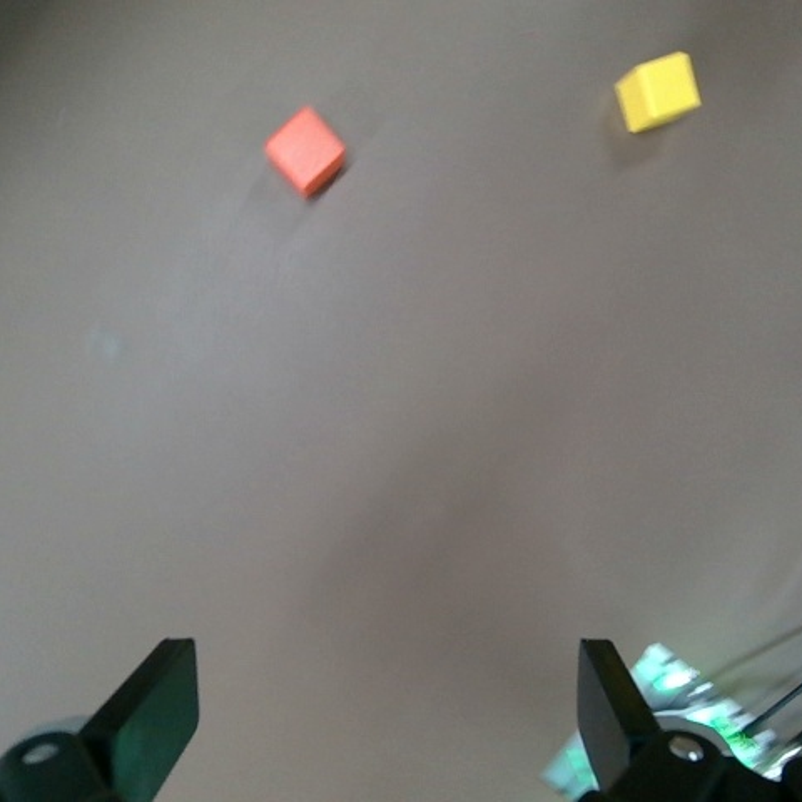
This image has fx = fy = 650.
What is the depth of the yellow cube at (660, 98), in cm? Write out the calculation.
Actual size ≈ 5.5 cm
Endpoints: (648, 61), (667, 120)
Size in pixels = sqrt((667 - 648)^2 + (120 - 61)^2) = 62 px
Depth = focal length * actual size / size in pixels = 650 * 5.5 / 62 = 57.7 cm
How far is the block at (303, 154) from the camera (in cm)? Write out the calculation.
Actual size ≈ 5.5 cm
Endpoints: (282, 174), (330, 130)
Size in pixels = sqrt((330 - 282)^2 + (174 - 130)^2) = 65 px
Depth = focal length * actual size / size in pixels = 650 * 5.5 / 65 = 55.0 cm
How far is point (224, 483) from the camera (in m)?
0.618
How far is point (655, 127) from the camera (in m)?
0.647
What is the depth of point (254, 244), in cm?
59.5
